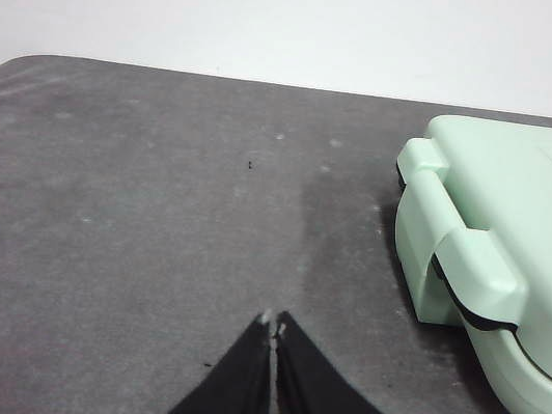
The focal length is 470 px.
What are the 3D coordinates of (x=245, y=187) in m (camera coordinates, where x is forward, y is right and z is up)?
(0.424, -0.028, 0.018)

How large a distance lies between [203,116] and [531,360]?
43.7 cm

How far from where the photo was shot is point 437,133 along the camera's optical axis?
1.168ft

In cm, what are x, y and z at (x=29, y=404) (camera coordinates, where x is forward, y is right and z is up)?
(22.1, -11.6, -9.3)

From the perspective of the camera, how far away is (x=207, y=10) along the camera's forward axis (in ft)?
2.161

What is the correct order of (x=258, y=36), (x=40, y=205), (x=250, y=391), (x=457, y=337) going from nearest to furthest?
(x=250, y=391), (x=457, y=337), (x=40, y=205), (x=258, y=36)

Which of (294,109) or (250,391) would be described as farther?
(294,109)

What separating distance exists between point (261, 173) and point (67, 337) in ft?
0.789

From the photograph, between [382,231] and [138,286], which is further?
[382,231]

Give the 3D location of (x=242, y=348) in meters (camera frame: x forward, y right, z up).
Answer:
(0.098, -0.007, -0.029)

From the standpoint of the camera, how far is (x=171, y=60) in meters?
0.691

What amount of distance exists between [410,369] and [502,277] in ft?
0.266

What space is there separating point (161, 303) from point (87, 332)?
4.4 cm

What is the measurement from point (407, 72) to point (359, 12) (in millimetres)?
111

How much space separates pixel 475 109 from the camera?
70.4 centimetres

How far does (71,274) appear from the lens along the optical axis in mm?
301

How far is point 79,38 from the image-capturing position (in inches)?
26.64

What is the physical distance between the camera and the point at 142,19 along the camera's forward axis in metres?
0.664

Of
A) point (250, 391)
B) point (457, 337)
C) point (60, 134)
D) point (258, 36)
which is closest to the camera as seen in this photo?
point (250, 391)

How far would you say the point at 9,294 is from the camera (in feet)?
0.916

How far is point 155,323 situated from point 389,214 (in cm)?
22.6

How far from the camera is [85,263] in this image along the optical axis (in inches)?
12.25

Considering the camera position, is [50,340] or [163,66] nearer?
[50,340]
